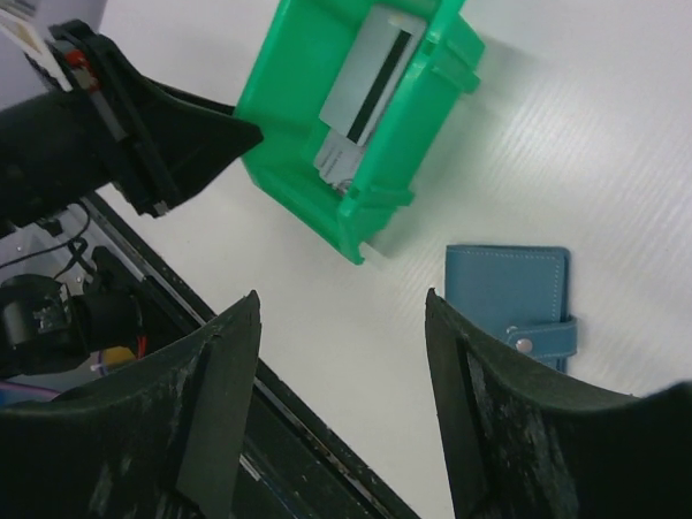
(1) What's the fingertip-to-target distance if the target is the green bin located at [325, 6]?
A. 7.5 cm
B. 13.4 cm
C. 24.2 cm
D. 43.5 cm
Solution: C.
(2) lateral delta fingertips to the blue card holder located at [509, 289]
A. left 10.1 cm
B. right 10.1 cm
Solution: B.
(3) i need the depth for the blue card holder
A. 59.6 cm
B. 28.5 cm
C. 13.6 cm
D. 124.7 cm
Solution: B.
